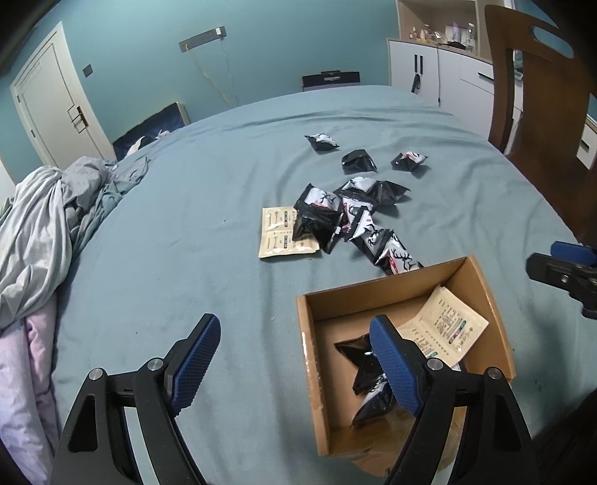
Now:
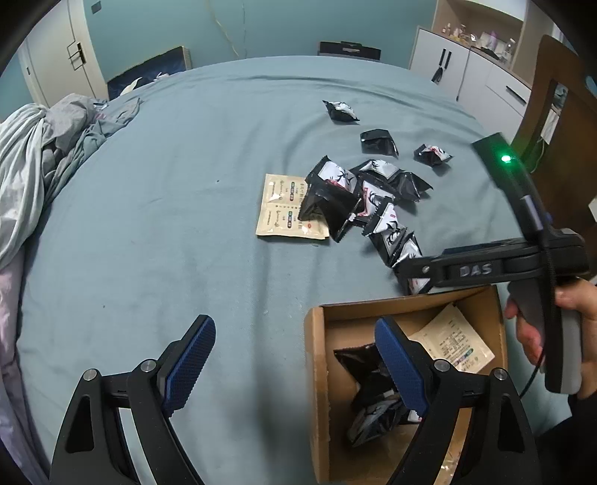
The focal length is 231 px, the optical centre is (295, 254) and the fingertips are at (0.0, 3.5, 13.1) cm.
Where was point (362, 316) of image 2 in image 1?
[357, 311]
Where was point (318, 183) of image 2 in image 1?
[304, 207]
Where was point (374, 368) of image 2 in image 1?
[368, 350]
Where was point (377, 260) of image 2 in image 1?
[365, 262]
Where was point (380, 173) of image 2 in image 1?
[358, 188]
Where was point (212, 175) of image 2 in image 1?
[220, 215]
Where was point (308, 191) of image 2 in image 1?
[297, 216]
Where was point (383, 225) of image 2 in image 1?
[361, 230]
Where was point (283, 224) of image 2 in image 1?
[280, 246]
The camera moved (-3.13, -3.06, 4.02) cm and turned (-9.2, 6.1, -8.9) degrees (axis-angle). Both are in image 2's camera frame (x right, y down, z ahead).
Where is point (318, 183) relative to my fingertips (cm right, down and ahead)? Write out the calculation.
In image 1: (304, 207)
Lens distortion: small
With the camera's turn undone = (304, 207) rotated by (9.2, -6.1, 8.9) degrees = (290, 167)
Parallax in x = 290 - 318 = -28 px
Pixels from centre = 290 - 295 = -5 px
Depth = (focal length × move right - pixels from centre × move ahead) / parallax = (231 × (-3.13) - (-5) × 4.02) / (-28) = (-723.03 - (-20.1)) / (-28) = -702.93 / (-28) = 25.1 cm
Right of the camera ≈ 2.5 cm
Down from the camera ≈ -8.0 cm
Offset = (right, down, depth) - fingertips = (2.5, -8.0, 25.1) - (0.0, 3.5, 13.1) = (2.5, -11.5, 12.0) cm
If I closed now, would that point be between the fingertips? no
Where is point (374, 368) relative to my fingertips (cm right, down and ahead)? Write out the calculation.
In image 1: (368, 350)
Lens distortion: too large to triangulate
Estimated depth ≈ 16.6 cm
Right of the camera ≈ 6.4 cm
Down from the camera ≈ 9.4 cm
Offset = (right, down, depth) - fingertips = (6.4, 9.4, 16.6) - (0.0, 3.5, 13.1) = (6.4, 5.9, 3.5) cm
If I closed now, would that point be between the fingertips? no
